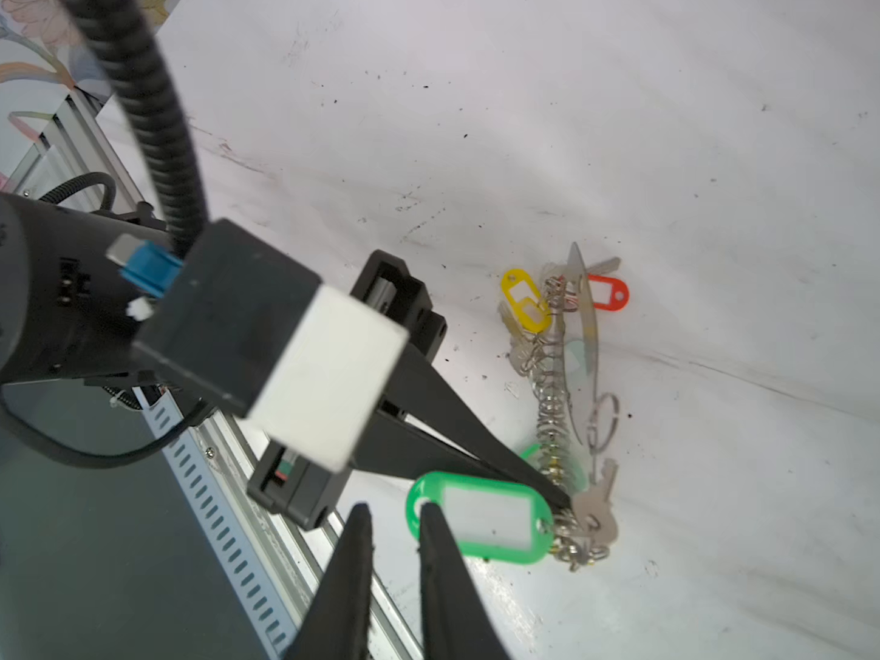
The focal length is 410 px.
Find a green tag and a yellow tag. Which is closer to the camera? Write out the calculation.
Green tag: at (498, 516), depth ≈ 13.4 cm
Yellow tag: at (530, 308), depth ≈ 30.9 cm
Comparison: 13.4 < 30.9
Answer: green tag
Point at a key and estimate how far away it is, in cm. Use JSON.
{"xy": [591, 503], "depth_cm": 14.5}
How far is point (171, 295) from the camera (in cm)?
7.6
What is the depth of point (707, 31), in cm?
28.5
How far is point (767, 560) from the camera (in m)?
0.25
